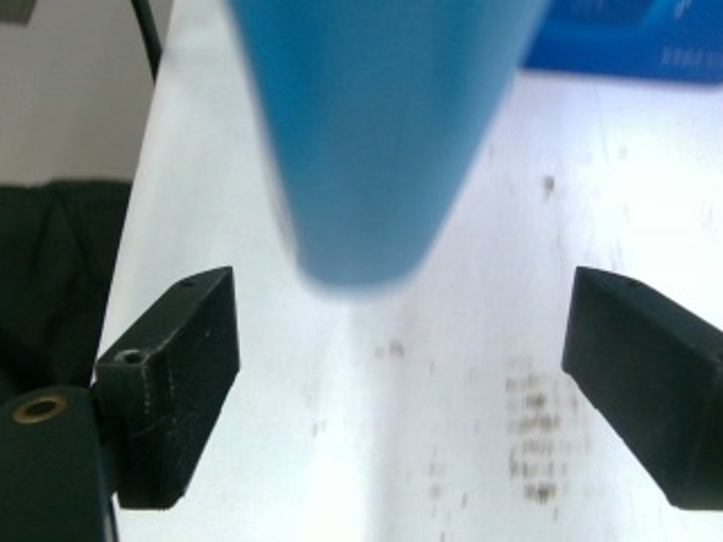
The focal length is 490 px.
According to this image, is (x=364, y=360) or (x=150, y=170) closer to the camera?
(x=364, y=360)

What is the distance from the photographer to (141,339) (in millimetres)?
73

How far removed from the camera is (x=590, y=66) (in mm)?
327

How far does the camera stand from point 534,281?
28.9 centimetres

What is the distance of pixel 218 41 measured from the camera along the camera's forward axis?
33.4cm

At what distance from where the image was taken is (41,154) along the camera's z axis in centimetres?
104.1

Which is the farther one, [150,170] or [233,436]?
[150,170]

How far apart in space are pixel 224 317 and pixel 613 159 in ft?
1.001

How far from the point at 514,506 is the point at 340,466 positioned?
0.091m

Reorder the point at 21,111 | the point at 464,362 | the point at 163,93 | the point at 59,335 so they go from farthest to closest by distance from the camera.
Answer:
1. the point at 21,111
2. the point at 59,335
3. the point at 163,93
4. the point at 464,362

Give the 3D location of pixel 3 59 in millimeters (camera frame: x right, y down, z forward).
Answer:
(-827, -488, 1114)

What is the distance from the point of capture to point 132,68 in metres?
1.118

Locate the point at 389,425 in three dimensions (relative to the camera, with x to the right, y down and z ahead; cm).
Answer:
(1.5, 8.2, 25.9)

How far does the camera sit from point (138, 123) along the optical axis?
1.074m

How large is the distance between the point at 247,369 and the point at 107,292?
0.201 m

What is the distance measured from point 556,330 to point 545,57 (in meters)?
0.180

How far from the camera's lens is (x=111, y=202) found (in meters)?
0.415
